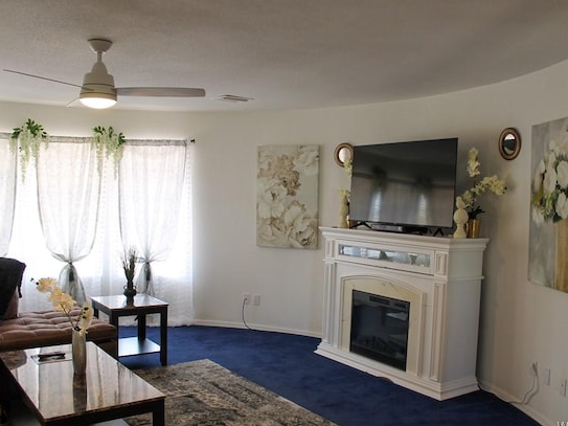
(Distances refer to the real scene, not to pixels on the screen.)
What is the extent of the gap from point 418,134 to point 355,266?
1.34 metres

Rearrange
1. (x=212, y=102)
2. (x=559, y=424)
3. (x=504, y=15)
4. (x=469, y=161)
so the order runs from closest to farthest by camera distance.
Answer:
(x=504, y=15) < (x=559, y=424) < (x=469, y=161) < (x=212, y=102)

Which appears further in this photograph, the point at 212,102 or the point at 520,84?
the point at 212,102

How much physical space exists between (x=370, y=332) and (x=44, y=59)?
3.36 meters

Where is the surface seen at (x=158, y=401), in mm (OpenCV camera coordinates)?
(-632, 948, 2659)

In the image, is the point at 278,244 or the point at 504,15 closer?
the point at 504,15

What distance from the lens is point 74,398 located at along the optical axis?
2642mm

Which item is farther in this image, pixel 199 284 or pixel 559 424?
pixel 199 284

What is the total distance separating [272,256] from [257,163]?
3.44ft

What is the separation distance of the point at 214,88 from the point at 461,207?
2277 mm

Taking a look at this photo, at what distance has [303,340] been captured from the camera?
5486mm

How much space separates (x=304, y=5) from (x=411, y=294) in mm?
2537

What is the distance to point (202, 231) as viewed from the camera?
6135 millimetres

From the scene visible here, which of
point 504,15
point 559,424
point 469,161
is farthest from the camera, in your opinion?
point 469,161

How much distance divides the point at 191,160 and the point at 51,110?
1570mm

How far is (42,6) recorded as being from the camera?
269 centimetres

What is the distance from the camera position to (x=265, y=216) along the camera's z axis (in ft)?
19.2

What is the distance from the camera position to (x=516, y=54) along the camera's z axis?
11.0 feet

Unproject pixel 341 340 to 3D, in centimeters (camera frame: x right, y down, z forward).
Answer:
(53, 117, 486)

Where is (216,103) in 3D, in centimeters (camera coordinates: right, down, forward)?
(-68, -110, 533)

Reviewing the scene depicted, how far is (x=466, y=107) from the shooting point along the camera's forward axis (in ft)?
14.5

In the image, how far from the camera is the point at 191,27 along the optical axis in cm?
297

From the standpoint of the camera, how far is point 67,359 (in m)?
3.28
